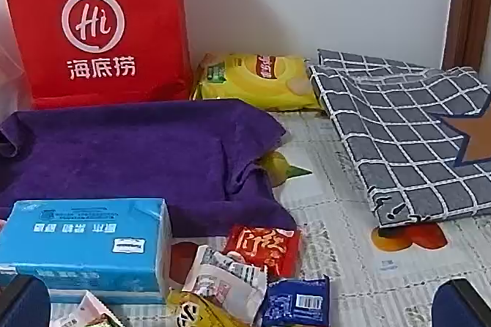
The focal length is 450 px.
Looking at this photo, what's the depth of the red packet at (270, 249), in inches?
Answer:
Around 15.7 in.
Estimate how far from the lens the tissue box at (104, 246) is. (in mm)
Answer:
I'd estimate 355 mm.
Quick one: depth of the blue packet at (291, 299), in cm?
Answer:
35.6 cm.
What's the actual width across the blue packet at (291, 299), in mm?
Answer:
It's about 54 mm across.
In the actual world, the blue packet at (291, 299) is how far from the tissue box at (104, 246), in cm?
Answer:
Around 16.0 cm, point to point.
